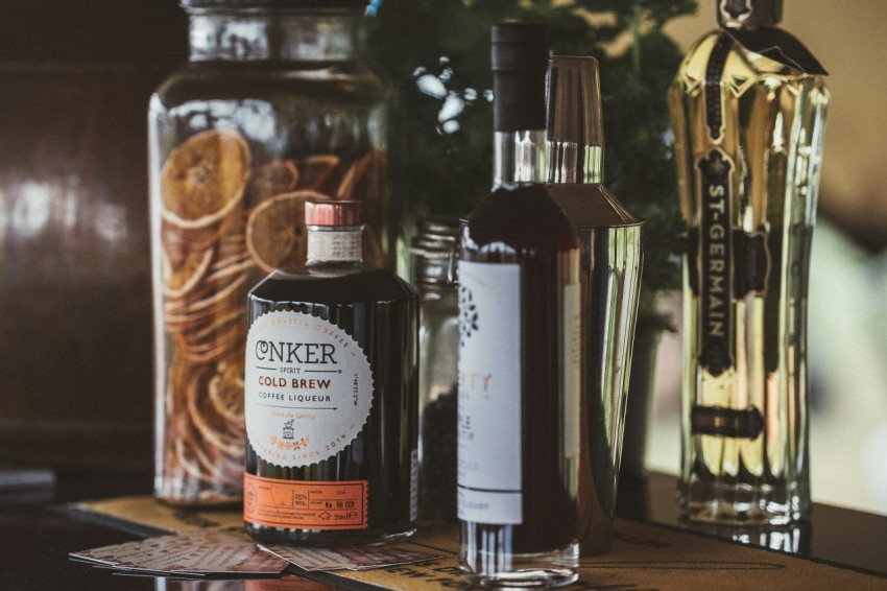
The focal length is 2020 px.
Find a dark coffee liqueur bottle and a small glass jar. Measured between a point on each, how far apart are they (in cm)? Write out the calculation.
Dark coffee liqueur bottle: pixel (331, 395), depth ≈ 108.9 cm
Small glass jar: pixel (437, 362), depth ≈ 120.9 cm
Gap across the image ≈ 5.9 cm
Depth gap = 120.9 - 108.9 = 12.0 cm
Distance = √(gap across the image² + depth gap²) = √(5.9² + 12.0²) = 13.4 cm
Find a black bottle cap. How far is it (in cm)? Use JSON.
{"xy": [519, 75], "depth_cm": 101.4}
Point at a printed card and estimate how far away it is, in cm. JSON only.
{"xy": [187, 554], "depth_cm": 110.4}
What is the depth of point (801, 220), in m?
1.184
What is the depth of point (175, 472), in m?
1.240
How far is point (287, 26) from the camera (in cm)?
125.5
